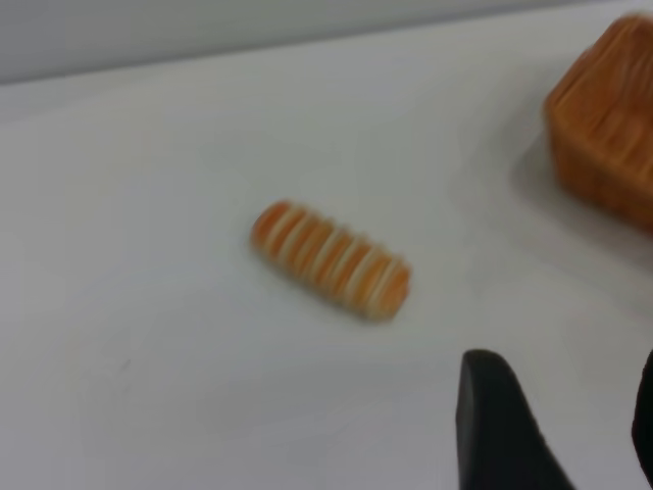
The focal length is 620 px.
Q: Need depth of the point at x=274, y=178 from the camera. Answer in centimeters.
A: 62
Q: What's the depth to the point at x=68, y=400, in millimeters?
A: 487
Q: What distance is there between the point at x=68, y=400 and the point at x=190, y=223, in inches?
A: 7
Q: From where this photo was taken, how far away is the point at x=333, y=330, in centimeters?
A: 52
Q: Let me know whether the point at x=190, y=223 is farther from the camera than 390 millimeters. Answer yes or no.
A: yes
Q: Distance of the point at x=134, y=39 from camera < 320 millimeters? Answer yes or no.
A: no
